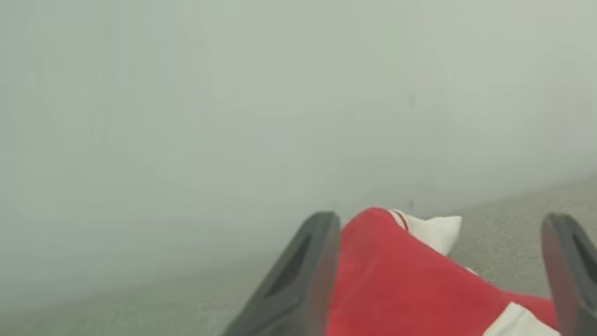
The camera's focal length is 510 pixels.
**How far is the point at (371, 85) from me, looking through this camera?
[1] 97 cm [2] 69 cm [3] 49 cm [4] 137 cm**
3

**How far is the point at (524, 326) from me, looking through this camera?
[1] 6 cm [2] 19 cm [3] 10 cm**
2

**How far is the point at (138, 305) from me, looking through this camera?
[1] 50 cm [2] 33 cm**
2

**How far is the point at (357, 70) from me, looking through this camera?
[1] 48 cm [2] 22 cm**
1

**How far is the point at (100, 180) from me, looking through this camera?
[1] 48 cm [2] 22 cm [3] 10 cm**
1

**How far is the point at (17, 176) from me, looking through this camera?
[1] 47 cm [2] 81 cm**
1

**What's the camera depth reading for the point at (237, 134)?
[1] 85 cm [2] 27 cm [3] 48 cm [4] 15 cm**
3

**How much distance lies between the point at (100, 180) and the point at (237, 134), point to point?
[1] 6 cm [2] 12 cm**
2

